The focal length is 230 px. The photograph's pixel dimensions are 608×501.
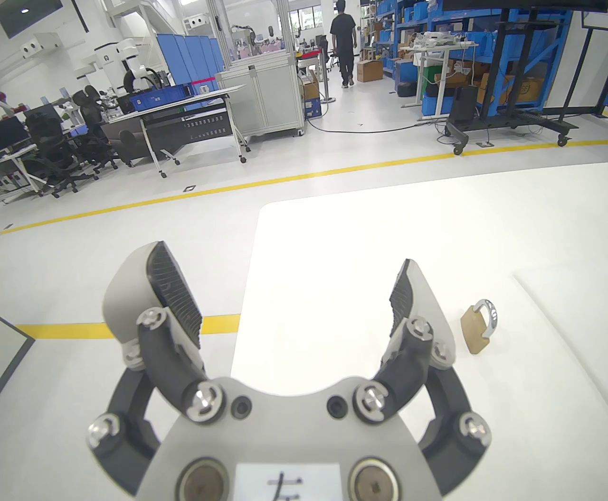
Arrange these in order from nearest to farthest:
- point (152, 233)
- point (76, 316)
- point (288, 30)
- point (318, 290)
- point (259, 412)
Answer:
point (259, 412) < point (318, 290) < point (76, 316) < point (152, 233) < point (288, 30)

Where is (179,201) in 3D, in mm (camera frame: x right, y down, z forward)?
(-1124, -484, 2187)

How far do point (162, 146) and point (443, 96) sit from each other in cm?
340.5

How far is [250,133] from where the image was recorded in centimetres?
301.0

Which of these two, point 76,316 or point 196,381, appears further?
point 76,316

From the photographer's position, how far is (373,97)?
387.7cm

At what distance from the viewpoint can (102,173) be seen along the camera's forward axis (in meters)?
3.354

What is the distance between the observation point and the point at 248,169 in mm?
2509

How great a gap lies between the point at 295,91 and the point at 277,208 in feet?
9.445

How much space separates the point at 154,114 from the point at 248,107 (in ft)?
3.567

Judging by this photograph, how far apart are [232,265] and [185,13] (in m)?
5.602

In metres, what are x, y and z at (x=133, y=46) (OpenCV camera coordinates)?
(-1.996, -2.531, 2.563)

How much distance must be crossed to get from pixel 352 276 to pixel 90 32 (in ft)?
16.497

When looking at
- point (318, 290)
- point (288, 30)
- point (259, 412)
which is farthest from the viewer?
point (288, 30)

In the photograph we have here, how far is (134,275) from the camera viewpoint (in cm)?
8.8

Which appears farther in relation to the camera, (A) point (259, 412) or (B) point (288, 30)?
(B) point (288, 30)

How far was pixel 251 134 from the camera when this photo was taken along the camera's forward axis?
9.988ft

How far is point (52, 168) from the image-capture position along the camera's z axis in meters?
2.814

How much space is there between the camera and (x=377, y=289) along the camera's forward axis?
0.326 metres

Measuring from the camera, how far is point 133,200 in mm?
2419

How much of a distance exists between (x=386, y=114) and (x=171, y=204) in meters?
3.006

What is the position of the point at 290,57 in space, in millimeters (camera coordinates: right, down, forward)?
(-55, -2193, 2481)

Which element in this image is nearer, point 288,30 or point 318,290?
point 318,290
